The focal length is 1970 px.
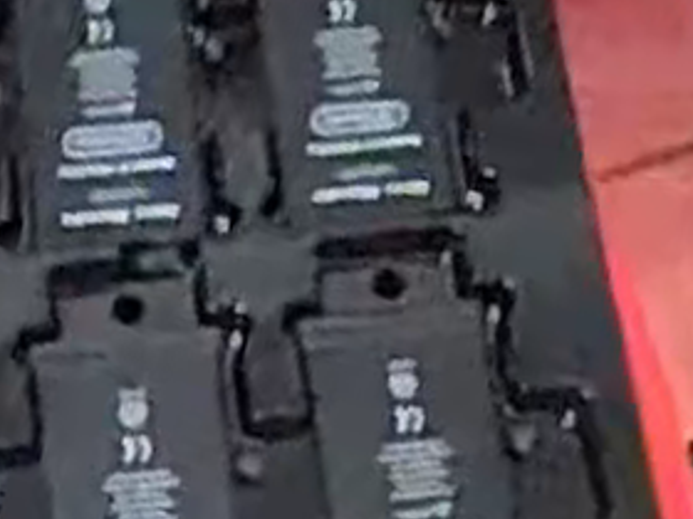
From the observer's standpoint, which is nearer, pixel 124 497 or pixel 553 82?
pixel 124 497

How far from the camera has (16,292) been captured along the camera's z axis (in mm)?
453

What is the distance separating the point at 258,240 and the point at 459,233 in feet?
0.158

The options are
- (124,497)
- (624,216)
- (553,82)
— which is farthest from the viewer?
(624,216)

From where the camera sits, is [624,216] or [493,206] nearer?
[493,206]

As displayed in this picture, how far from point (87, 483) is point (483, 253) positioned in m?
0.108

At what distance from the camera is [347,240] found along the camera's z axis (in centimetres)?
46.7

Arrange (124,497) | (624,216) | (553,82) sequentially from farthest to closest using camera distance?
(624,216)
(553,82)
(124,497)

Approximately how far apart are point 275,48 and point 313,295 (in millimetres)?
65

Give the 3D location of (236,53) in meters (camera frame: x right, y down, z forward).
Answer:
(-0.027, -0.050, 0.480)

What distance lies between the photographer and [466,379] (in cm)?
45.6

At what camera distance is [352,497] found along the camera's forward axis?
0.442 meters

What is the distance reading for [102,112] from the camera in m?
0.472

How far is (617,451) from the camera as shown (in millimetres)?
449

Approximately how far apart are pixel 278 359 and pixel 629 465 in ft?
0.274

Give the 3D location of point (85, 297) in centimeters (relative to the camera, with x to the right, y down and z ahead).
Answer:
(-6.1, 0.9, 45.6)

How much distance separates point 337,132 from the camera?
1.562 ft

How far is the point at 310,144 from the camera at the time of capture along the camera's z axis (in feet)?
1.554

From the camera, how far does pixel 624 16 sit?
1063mm

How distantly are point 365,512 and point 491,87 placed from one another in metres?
0.113

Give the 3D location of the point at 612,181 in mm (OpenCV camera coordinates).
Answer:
(140, -41, 1040)

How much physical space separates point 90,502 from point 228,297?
0.190ft

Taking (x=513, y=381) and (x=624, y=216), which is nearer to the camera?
(x=513, y=381)
